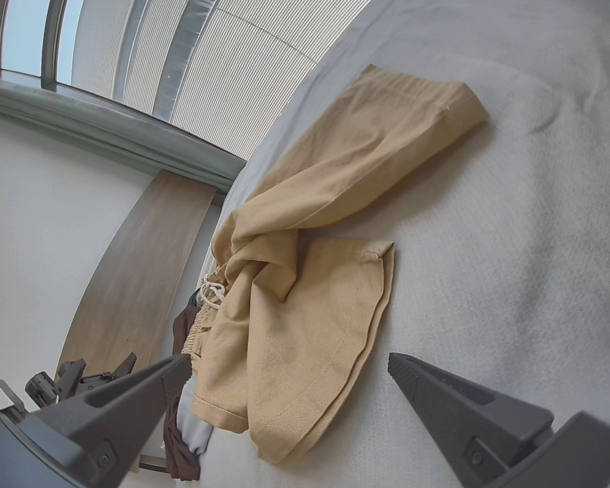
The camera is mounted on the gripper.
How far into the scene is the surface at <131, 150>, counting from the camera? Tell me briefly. The depth of the surface at <131, 150> is 96.6 centimetres.
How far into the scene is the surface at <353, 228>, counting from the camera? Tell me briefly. The depth of the surface at <353, 228> is 16.5 centimetres.
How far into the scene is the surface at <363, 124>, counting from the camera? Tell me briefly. The depth of the surface at <363, 124> is 19.5 centimetres.
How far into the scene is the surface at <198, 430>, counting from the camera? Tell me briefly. The depth of the surface at <198, 430> is 25.4 centimetres.
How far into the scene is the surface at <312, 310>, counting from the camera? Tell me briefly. The depth of the surface at <312, 310> is 16.8 centimetres.
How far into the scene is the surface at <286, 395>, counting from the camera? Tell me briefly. The depth of the surface at <286, 395> is 11.4 centimetres.
